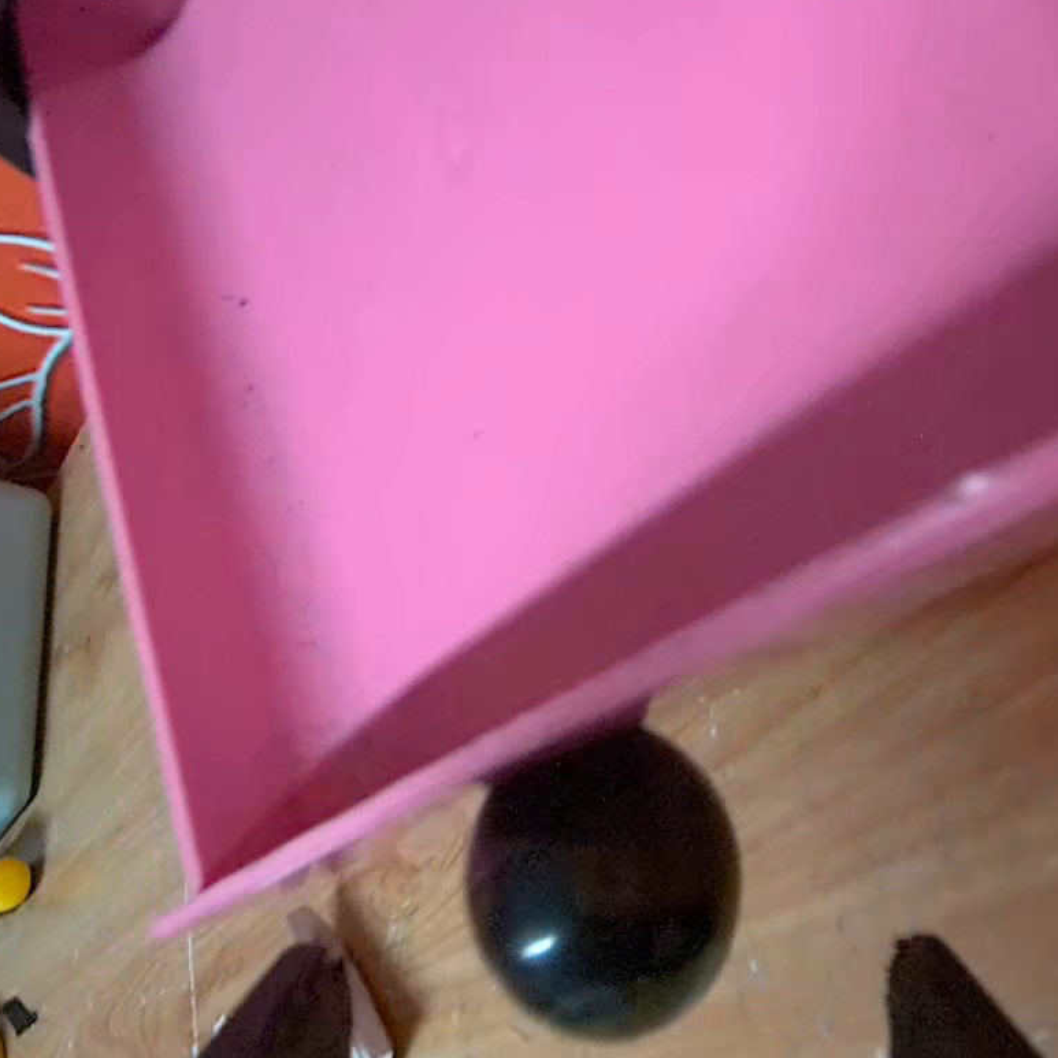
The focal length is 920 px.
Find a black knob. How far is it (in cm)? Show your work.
Pixel: (605, 845)
Endpoints: (476, 937), (735, 844)
Apparent span = √((735 − 476)² + (937 − 844)²) = 275 px
True span ≈ 3.1 cm
Distance = focal length × true span / apparent span = 920 × 3.1 / 275 = 10.4 cm
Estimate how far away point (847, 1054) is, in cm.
13.4
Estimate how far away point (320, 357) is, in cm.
16.0
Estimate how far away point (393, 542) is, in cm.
14.6
